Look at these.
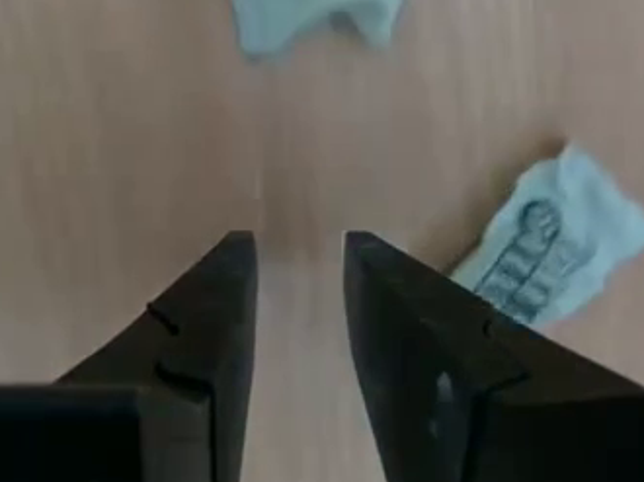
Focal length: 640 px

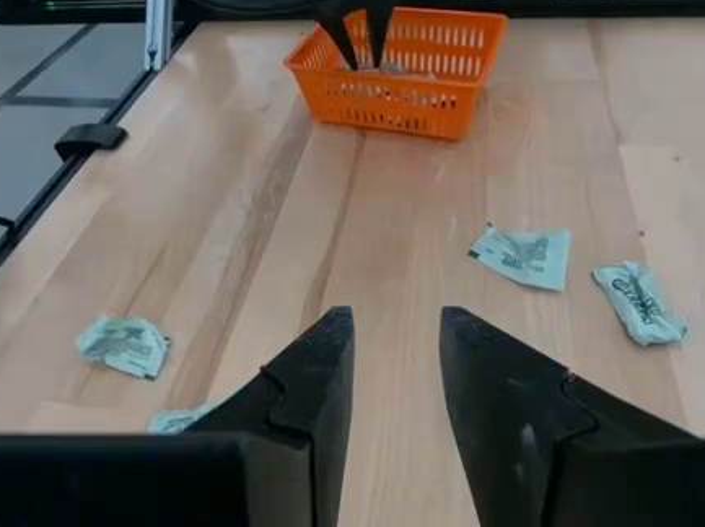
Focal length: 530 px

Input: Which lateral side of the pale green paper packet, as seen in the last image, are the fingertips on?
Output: left
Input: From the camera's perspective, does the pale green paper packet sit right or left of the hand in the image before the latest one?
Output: right
